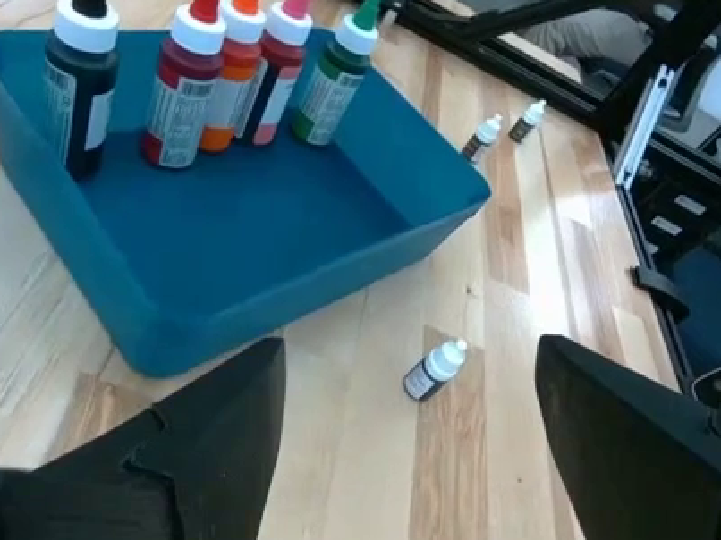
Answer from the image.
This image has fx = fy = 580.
Whether the tray at (235, 231) is to the gripper's right.
1: Yes 2: No

2

Suppose you drive the end effector forward by 5 inches. Would you still come up short of the loose bottle at (435, 367)?
1: No 2: Yes

2

Please report the left/right offset of the loose bottle at (435, 367) from the gripper.
1: left 1 inch 2: right 1 inch

2

Along the approach direction, how far is the tray at (235, 231) past the fingertips?
1: 16 inches 2: 10 inches 3: 25 inches 4: 6 inches

2

How much do I need to move up or down, in my own frame, to center the gripper on the loose bottle at (435, 367)?
1: down 4 inches 2: up 4 inches

1

